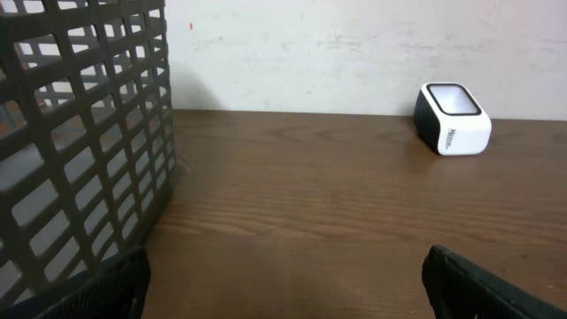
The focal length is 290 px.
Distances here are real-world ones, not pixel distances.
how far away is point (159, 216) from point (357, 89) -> 44.1 cm
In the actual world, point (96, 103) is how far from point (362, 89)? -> 49.9 cm
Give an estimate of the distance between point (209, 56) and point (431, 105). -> 42.1 cm
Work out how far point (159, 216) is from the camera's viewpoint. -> 34.8 cm
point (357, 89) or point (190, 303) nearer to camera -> Point (190, 303)
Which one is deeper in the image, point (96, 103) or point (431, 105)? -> Point (431, 105)
